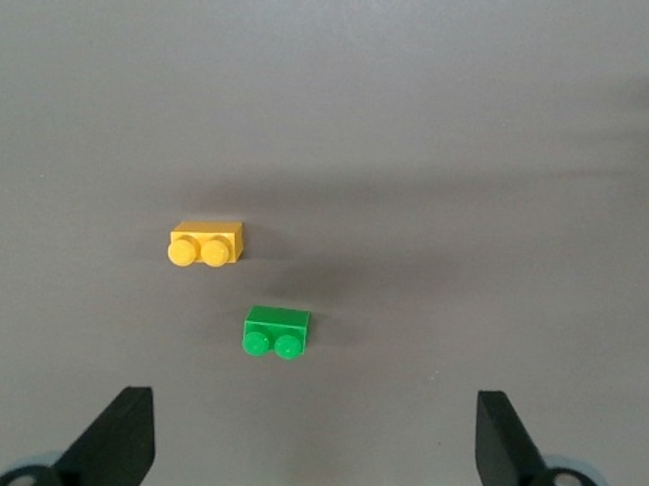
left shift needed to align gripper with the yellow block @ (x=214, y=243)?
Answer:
yes
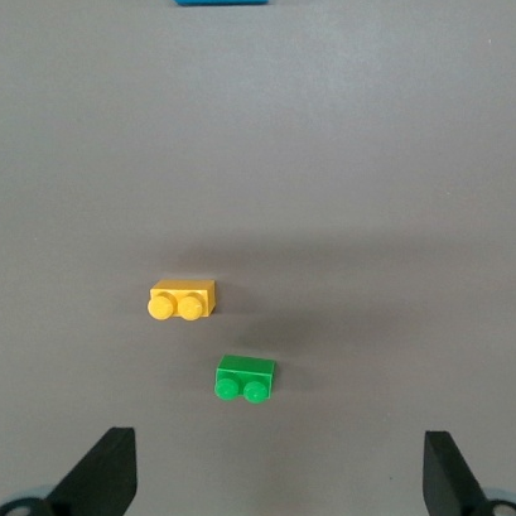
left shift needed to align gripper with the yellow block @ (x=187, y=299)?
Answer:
yes
